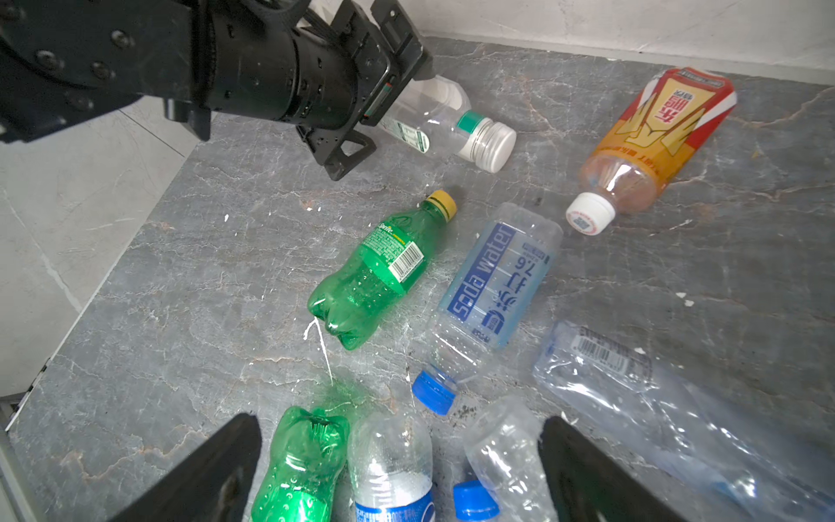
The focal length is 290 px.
(1) Counting pixel rows from the top of the image, which of the green bottle at (352, 299) or the white cap at (589, 214) has the higher row index?
Solution: The green bottle
(2) After a quarter turn clockwise of the image, which of the green bottle at (352, 299) or the white cap at (589, 214) lies closer to the right edge?
Solution: The white cap
(3) Splitting the image down the middle and listing items per half, on which half's list, left or right, does the white cap at (589, 214) not appear?
Solution: Left
(4) If you edit the photo so the green bottle at (352, 299) and the white cap at (589, 214) trade places, would the green bottle at (352, 299) then be on the right or left of the white cap at (589, 214)?
Solution: Right
